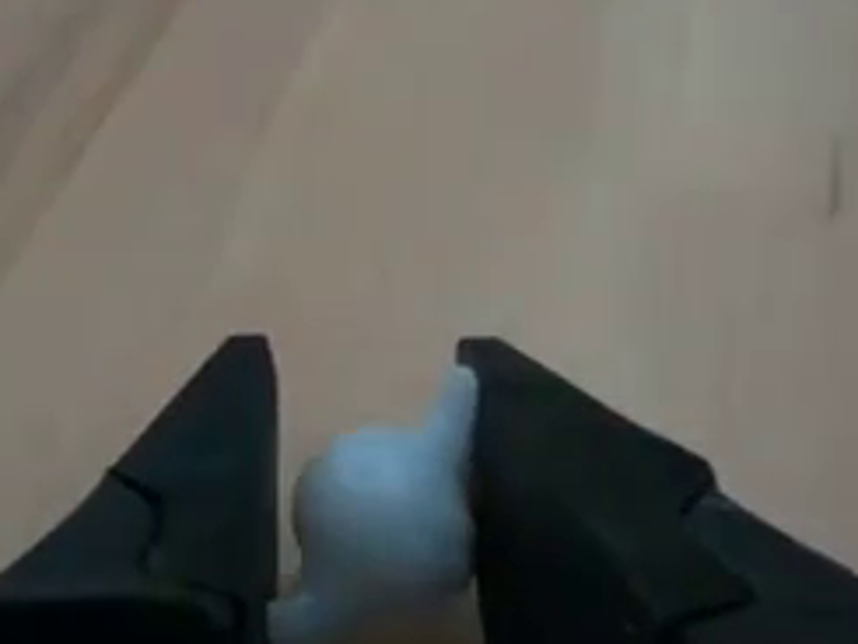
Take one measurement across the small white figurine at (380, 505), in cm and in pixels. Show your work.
Real span ≈ 1.5 cm
Endpoints: (293, 502), (468, 509)
Span in the image = √((468 − 293)² + (509 − 502)²) = 175 px
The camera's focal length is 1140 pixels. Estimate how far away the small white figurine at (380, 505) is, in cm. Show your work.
Distance = focal length × real span / span in the image = 1140 × 1.5 / 175 = 9.8 cm
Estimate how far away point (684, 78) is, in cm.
15.1
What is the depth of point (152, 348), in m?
0.12
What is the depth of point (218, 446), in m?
0.08
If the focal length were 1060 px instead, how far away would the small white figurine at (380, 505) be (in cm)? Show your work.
Distance = focal length × real span / span in the image = 1060 × 1.5 / 175 = 9.1 cm
